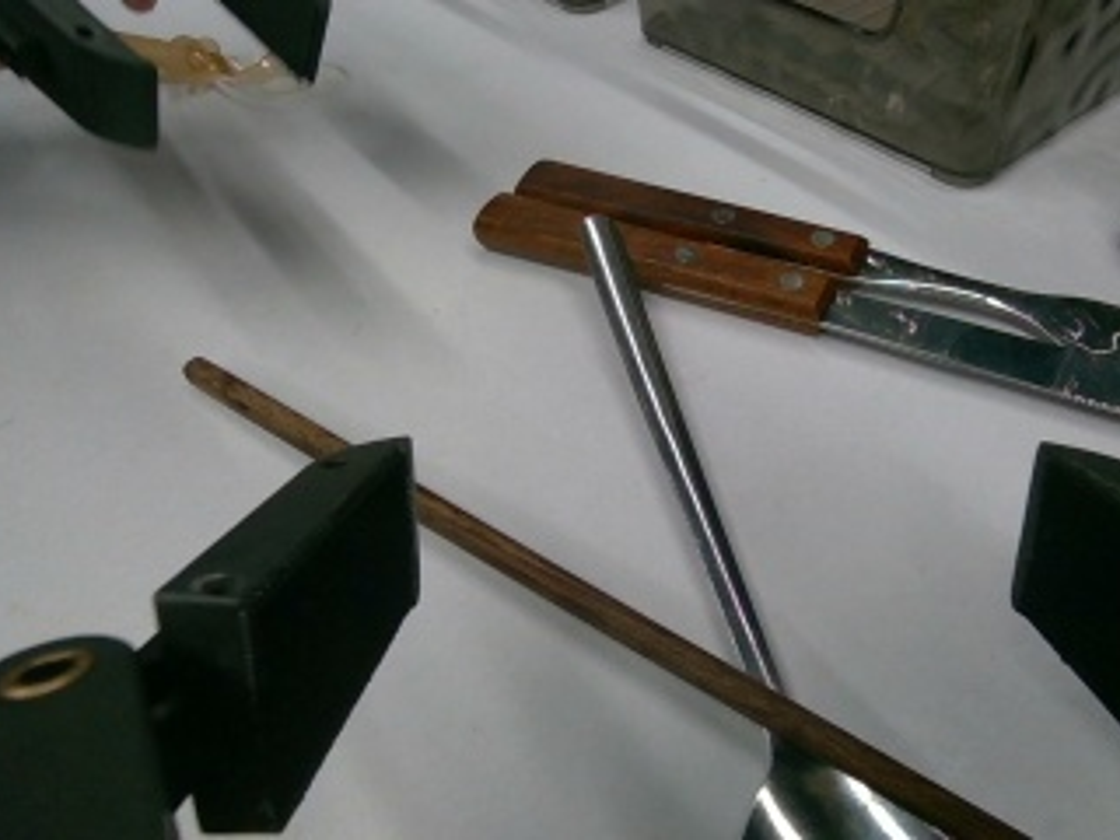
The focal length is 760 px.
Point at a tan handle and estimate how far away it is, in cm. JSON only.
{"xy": [684, 215], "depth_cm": 19.7}
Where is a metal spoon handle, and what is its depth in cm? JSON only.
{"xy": [600, 236], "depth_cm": 19.3}
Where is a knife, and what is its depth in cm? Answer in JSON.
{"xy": [803, 299], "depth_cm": 17.6}
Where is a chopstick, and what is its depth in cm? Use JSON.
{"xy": [561, 586], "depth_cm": 14.2}
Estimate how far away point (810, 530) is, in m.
0.147
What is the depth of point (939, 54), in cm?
19.5
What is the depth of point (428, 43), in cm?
30.2
